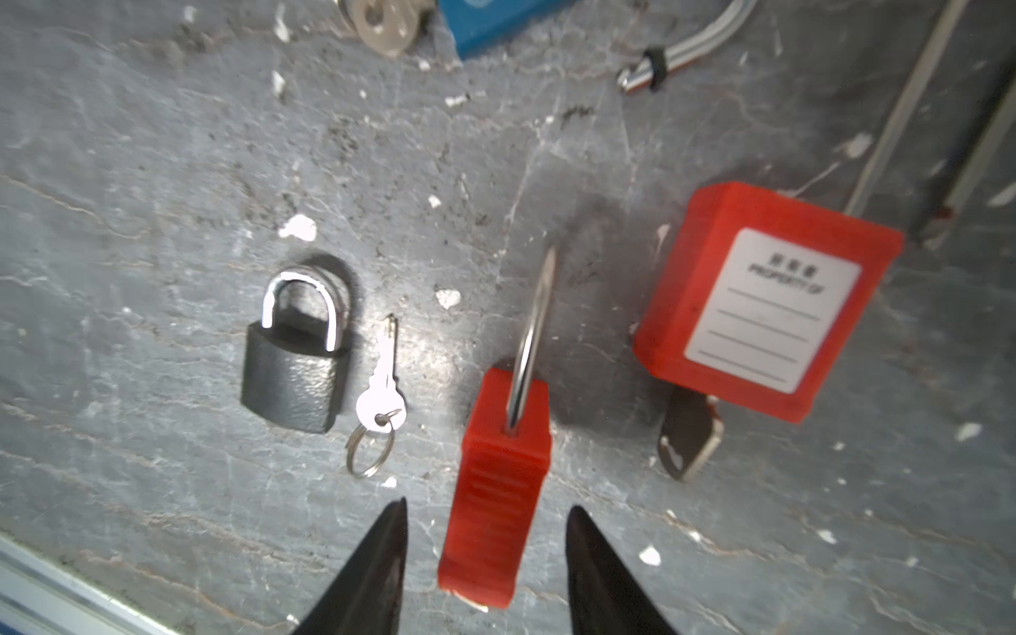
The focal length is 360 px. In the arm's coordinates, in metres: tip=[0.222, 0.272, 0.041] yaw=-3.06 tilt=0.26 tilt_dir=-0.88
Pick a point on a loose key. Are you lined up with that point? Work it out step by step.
Loose key: at (382, 396)
Going straight down, the gripper lands at: (481, 521)
Gap right in the picture ≈ -0.040 m
Gap up in the picture ≈ 0.016 m
Picture right, in the arm's axes = (cos(yaw), sin(yaw)) = (cos(-3.06), sin(-3.06)) = (-0.997, -0.082)
Picture up, in the arm's axes = (-sin(yaw), cos(yaw)) = (0.082, -0.997)
Move = gap right × picture right + gap up × picture up = -0.040 × (-0.997, -0.082) + 0.016 × (0.082, -0.997) = (0.041, -0.013) m
New position = tip + move = (0.222, 0.272) + (0.041, -0.013) = (0.263, 0.259) m
Distance to move = √(0.041² + (-0.013)²) = 0.043 m
Lined up (within 0.02 m)? 0.043 ≥ 0.02, so no
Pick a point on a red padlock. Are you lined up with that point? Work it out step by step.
Red padlock: at (506, 441)
Going straight down, the gripper lands at: (481, 521)
Gap right in the picture ≈ 0.006 m
Gap up in the picture ≈ 0.026 m
Picture right, in the arm's axes = (cos(yaw), sin(yaw)) = (cos(-3.06), sin(-3.06)) = (-0.997, -0.082)
Picture up, in the arm's axes = (-sin(yaw), cos(yaw)) = (0.082, -0.997)
Move = gap right × picture right + gap up × picture up = 0.006 × (-0.997, -0.082) + 0.026 × (0.082, -0.997) = (-0.004, -0.026) m
New position = tip + move = (0.222, 0.272) + (-0.004, -0.026) = (0.218, 0.246) m
Distance to move = √((-0.004)² + (-0.026)²) = 0.026 m
Lined up (within 0.02 m)? 0.026 ≥ 0.02, so no
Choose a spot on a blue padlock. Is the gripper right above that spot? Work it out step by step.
Blue padlock: at (495, 21)
Going straight down, the gripper lands at: (481, 521)
Gap right in the picture ≈ 0.001 m
Gap up in the picture ≈ 0.113 m
Picture right, in the arm's axes = (cos(yaw), sin(yaw)) = (cos(-3.06), sin(-3.06)) = (-0.997, -0.082)
Picture up, in the arm's axes = (-sin(yaw), cos(yaw)) = (0.082, -0.997)
Move = gap right × picture right + gap up × picture up = 0.001 × (-0.997, -0.082) + 0.113 × (0.082, -0.997) = (0.008, -0.113) m
New position = tip + move = (0.222, 0.272) + (0.008, -0.113) = (0.230, 0.159) m
Distance to move = √(0.008² + (-0.113)²) = 0.113 m
Lined up (within 0.02 m)? 0.113 ≥ 0.02, so no
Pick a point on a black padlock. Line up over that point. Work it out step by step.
Black padlock: at (297, 379)
Going straight down, the gripper lands at: (481, 521)
Gap right in the picture ≈ -0.062 m
Gap up in the picture ≈ 0.026 m
Picture right, in the arm's axes = (cos(yaw), sin(yaw)) = (cos(-3.06), sin(-3.06)) = (-0.997, -0.082)
Picture up, in the arm's axes = (-sin(yaw), cos(yaw)) = (0.082, -0.997)
Move = gap right × picture right + gap up × picture up = -0.062 × (-0.997, -0.082) + 0.026 × (0.082, -0.997) = (0.064, -0.021) m
New position = tip + move = (0.222, 0.272) + (0.064, -0.021) = (0.286, 0.251) m
Distance to move = √(0.064² + (-0.021)²) = 0.067 m
Lined up already (within 0.02 m)? 0.067 ≥ 0.02, so no
